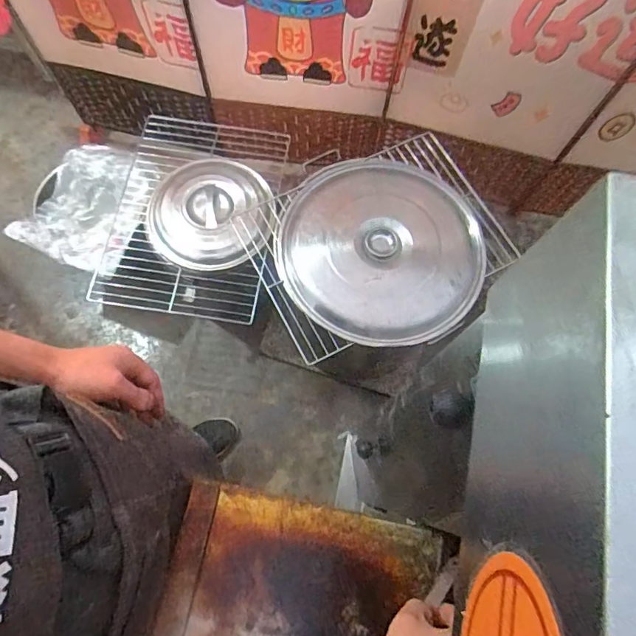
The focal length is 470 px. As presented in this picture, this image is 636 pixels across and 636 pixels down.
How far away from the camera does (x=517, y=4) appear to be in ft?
3.132

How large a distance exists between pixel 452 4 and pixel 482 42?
0.113 m

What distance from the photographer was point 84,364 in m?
0.475

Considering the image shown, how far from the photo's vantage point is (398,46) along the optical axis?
3.623ft

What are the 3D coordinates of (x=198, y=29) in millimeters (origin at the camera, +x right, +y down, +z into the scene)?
(-292, -702, 1147)

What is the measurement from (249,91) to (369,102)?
33.1 cm

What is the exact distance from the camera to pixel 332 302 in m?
1.024

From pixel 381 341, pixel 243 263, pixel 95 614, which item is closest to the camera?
pixel 95 614

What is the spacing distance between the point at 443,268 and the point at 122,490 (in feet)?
2.608

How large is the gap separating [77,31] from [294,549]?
4.680 feet

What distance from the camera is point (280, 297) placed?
1.045m

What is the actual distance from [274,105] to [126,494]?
3.998ft

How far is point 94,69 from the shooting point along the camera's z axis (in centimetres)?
137.5

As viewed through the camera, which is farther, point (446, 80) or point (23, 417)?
point (446, 80)

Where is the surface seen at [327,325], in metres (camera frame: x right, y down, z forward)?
(0.021, 0.016, 0.987)

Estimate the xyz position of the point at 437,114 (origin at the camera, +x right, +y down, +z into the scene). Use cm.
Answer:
(32.1, -54.4, 126.3)

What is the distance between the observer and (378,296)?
1005 millimetres

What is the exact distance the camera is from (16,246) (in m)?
1.557

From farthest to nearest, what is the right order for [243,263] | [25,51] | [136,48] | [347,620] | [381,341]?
[25,51], [136,48], [243,263], [381,341], [347,620]

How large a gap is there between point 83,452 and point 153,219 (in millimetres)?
931

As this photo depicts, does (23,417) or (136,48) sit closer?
(23,417)

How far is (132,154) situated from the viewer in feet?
4.482
